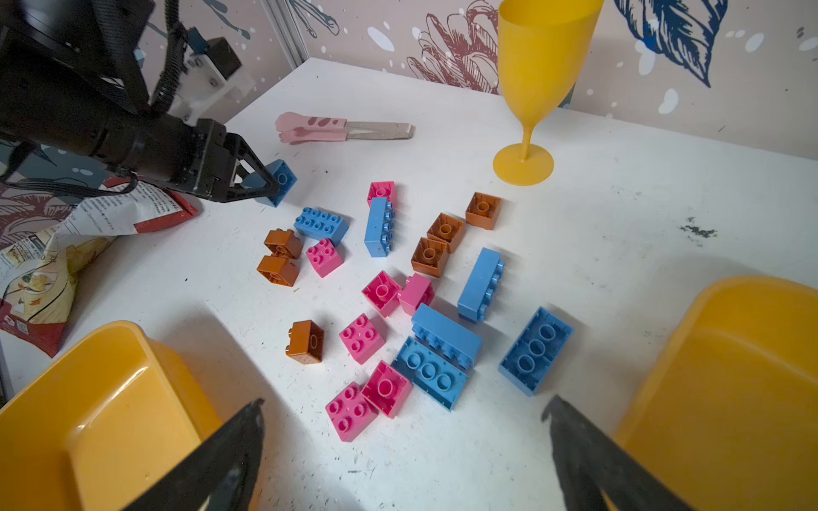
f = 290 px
[INFO] fingertip-to-brown-orange studded plastic brick at pixel (484, 206) lateral offset: 92 mm to the right
[INFO] remaining stroke from the jaw tips to the pink lego at pixel (350, 410): 101 mm
[INFO] jaw alignment to the yellow plastic tray at pixel (720, 424): 228 mm to the right, 111 mm down
[INFO] the yellow plastic tray at pixel (720, 424) z-depth: 207 mm
